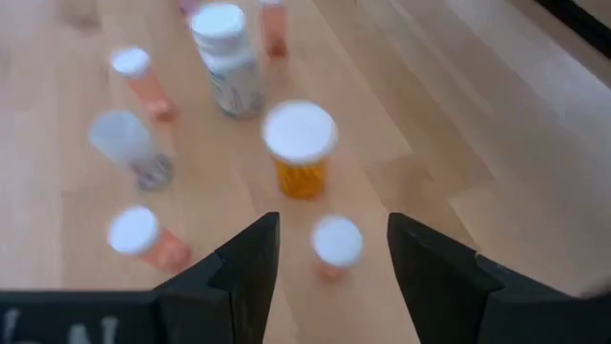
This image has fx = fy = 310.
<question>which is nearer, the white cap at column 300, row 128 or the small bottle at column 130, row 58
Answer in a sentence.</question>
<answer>From the camera's viewpoint, the closer of the white cap at column 300, row 128 and the small bottle at column 130, row 58 is the white cap.</answer>
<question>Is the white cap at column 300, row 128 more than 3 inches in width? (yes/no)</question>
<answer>No</answer>
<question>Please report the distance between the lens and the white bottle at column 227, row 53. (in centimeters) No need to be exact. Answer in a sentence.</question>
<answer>The distance between the lens and the white bottle at column 227, row 53 is 23 centimeters.</answer>
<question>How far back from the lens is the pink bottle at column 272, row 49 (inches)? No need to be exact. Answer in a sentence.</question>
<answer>Seen from the camera, the pink bottle at column 272, row 49 lies at a depth of 12 inches.</answer>
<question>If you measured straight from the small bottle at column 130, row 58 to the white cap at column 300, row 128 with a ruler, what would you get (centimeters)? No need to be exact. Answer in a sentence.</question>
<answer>The distance from the small bottle at column 130, row 58 to the white cap at column 300, row 128 is 15 centimeters.</answer>
